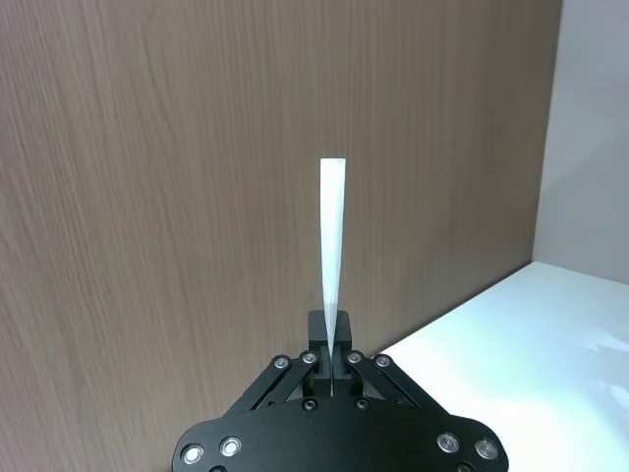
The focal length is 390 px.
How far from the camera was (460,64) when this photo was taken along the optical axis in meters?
0.488

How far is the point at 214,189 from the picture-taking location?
32.6cm

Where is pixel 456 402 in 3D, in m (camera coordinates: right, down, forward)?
(0.157, 0.181, 0.423)

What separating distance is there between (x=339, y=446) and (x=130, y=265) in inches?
9.36

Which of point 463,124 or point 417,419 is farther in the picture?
point 463,124

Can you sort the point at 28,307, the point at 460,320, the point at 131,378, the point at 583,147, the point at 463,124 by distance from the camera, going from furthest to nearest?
the point at 583,147 → the point at 460,320 → the point at 463,124 → the point at 131,378 → the point at 28,307

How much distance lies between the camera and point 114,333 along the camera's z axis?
0.302 m

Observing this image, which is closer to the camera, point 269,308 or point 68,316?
point 68,316

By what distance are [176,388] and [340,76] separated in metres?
0.333

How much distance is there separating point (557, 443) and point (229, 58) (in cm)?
45.9

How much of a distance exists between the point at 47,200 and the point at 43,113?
2.19 inches

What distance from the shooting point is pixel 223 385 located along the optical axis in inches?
14.89

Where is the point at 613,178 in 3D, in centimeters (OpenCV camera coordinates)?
(48.3, -9.6, 61.5)

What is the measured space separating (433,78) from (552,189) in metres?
0.386

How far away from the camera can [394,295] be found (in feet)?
1.693

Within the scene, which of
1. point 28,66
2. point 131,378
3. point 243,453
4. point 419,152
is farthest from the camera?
point 419,152

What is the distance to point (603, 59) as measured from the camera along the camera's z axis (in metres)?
0.585

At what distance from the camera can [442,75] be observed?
1.548ft

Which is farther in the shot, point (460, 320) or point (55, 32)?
point (460, 320)

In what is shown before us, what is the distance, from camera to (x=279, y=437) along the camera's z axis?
0.398ft

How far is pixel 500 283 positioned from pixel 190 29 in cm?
62.6

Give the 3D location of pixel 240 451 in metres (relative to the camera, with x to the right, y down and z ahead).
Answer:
(-0.023, 0.066, 0.119)

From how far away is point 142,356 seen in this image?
1.051 feet
